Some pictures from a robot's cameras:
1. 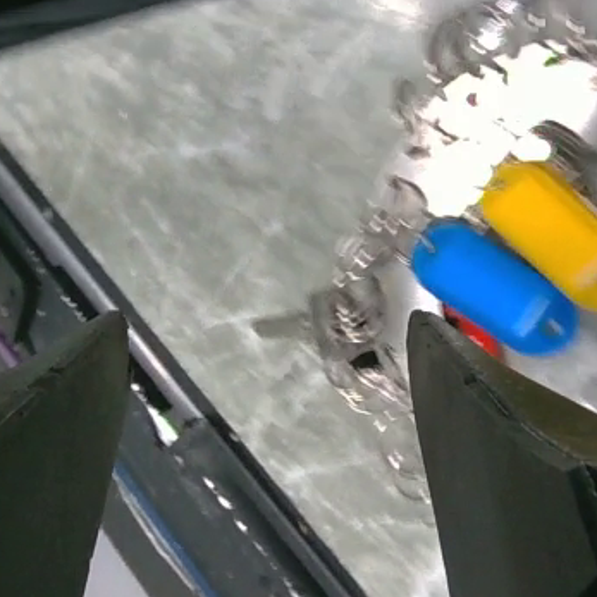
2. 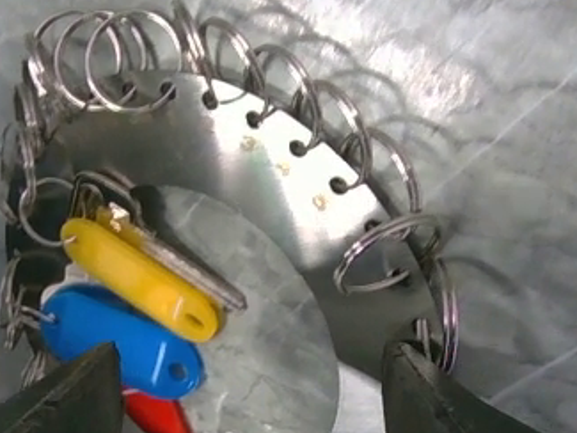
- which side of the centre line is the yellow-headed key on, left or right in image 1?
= right
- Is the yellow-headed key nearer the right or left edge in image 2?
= left
